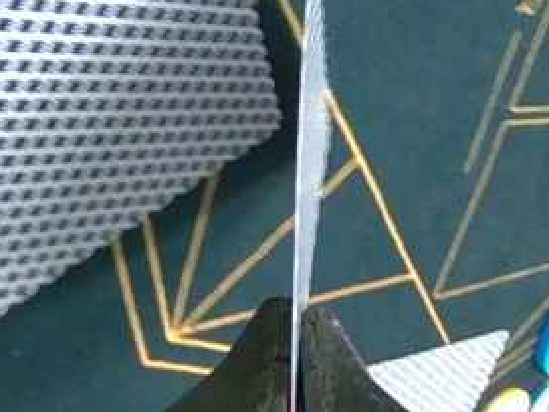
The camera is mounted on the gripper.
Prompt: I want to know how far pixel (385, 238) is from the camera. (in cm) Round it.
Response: 23

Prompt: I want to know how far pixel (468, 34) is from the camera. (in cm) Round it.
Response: 21

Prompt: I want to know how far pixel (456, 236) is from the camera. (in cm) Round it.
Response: 25

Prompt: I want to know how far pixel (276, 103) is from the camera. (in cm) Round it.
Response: 18

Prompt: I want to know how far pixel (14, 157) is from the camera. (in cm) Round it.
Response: 15

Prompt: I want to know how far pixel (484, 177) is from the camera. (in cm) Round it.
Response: 24

